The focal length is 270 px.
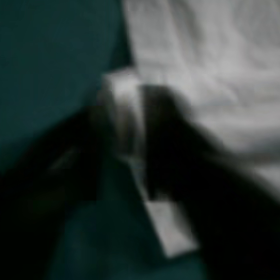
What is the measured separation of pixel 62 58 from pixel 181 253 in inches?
5.41

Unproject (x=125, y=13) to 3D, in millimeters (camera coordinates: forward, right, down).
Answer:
(164, -9, -79)

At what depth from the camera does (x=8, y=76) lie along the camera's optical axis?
0.157 meters

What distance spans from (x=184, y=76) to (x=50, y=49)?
0.082 metres

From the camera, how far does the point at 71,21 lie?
6.38 inches

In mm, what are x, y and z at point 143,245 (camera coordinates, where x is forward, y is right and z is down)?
(162, 2, 62)

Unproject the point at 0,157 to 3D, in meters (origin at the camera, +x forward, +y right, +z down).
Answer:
(0.154, -0.081, 0.010)

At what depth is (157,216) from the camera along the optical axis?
16.0 centimetres

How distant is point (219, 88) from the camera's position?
0.509ft

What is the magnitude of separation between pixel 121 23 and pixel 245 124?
0.317 ft

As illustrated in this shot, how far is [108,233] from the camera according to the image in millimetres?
160

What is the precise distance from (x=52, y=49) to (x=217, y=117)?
0.107 metres

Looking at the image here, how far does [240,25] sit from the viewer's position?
15.9cm

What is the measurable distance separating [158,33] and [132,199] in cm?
10.0

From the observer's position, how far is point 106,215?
0.526 feet

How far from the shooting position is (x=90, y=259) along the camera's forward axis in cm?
15.9

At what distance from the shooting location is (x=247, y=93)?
158mm

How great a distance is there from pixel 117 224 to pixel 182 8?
5.31 inches
